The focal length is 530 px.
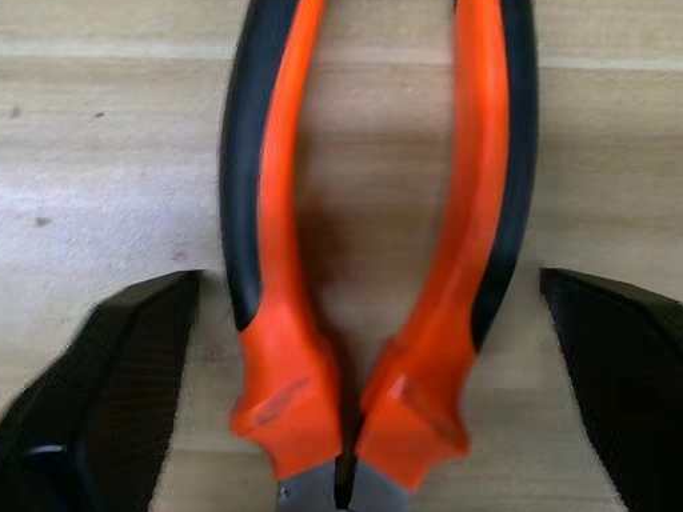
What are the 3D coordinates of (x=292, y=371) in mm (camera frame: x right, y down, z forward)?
(-8, 19, 89)

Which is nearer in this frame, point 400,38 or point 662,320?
point 662,320

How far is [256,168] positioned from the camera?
85 millimetres

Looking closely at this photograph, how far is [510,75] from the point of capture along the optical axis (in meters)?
0.089

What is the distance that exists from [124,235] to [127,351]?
0.041 meters

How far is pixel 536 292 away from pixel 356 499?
0.052m

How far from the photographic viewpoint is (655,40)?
0.107 m

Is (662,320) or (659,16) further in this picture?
(659,16)

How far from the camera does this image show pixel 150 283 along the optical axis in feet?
0.268

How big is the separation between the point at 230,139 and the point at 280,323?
32 millimetres

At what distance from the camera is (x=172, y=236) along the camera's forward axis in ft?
0.338

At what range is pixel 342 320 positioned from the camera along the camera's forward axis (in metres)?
0.104

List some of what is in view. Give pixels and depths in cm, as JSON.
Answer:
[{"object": "pliers", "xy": [474, 159], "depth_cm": 9.0}]

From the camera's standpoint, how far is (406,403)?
9.0 cm

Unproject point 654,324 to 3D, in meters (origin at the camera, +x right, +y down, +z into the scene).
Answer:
(0.042, 0.009, 0.073)

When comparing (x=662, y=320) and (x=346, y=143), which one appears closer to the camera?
(x=662, y=320)

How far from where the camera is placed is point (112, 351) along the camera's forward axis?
0.066m
